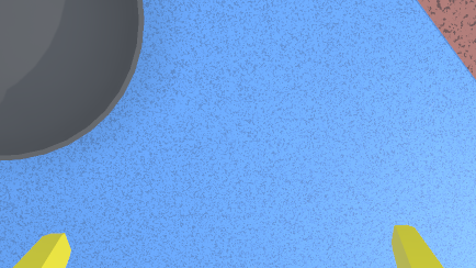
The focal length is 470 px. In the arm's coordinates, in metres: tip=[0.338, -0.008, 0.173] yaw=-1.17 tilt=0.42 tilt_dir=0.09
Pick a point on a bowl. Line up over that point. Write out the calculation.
Bowl: at (47, 10)
Going straight down, the gripper lands at: (214, 114)
Gap right in the picture: about -0.099 m
Gap up in the picture: about 0.068 m
Picture right, in the arm's axes = (cos(yaw), sin(yaw)) = (cos(-1.17), sin(-1.17)) = (0.390, -0.921)
Picture up, in the arm's axes = (-sin(yaw), cos(yaw)) = (0.921, 0.390)
Move = gap right * picture right + gap up * picture up = -0.099 * (0.390, -0.921) + 0.068 * (0.921, 0.390) = (0.024, 0.118) m
New position = tip + move = (0.338, -0.008) + (0.024, 0.118) = (0.362, 0.110) m
Length of the move = sqrt(0.024^2 + 0.118^2) = 0.120 m
Lined up before moving (within 0.02 m)? 0.120 >= 0.02, so no
